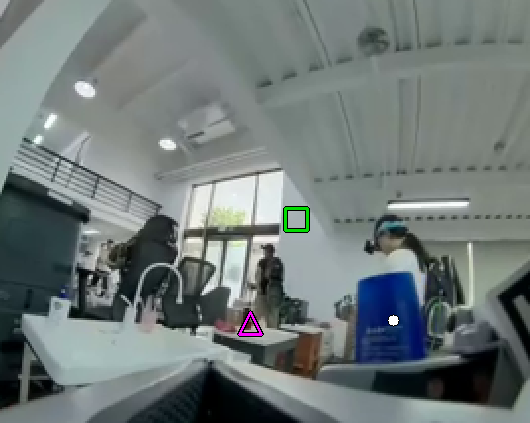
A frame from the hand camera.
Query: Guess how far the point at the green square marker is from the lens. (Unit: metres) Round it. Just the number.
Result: 5.8
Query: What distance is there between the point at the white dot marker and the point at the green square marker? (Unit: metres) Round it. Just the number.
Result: 5.7
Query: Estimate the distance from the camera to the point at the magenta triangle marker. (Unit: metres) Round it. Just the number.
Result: 1.8
